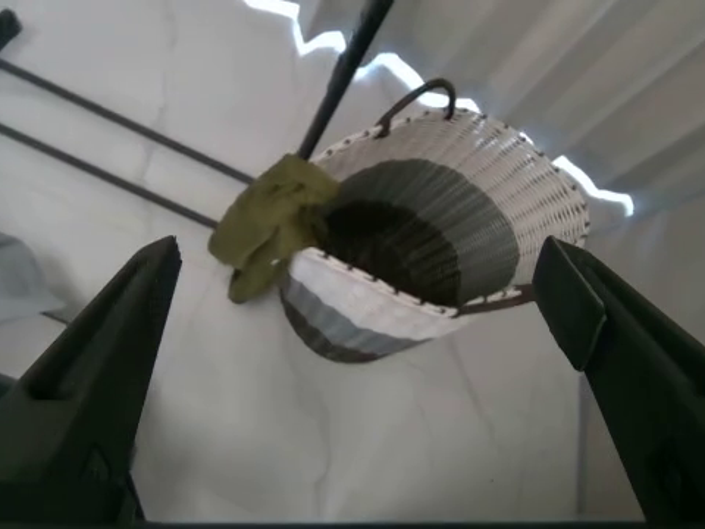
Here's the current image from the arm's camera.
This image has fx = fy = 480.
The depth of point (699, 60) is 44.1 inches.
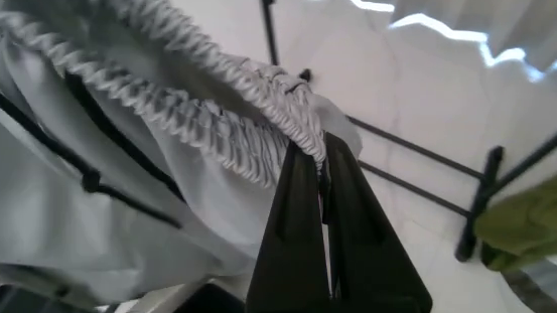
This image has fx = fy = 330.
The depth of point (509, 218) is 22.8 inches.
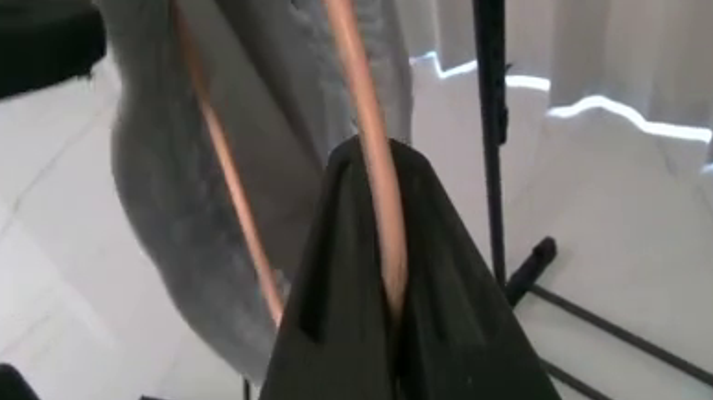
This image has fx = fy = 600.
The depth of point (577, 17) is 56.1 inches.
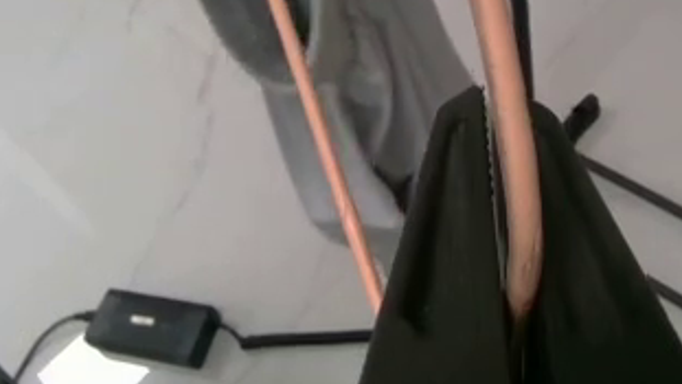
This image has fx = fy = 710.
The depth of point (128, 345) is 49.2 inches.
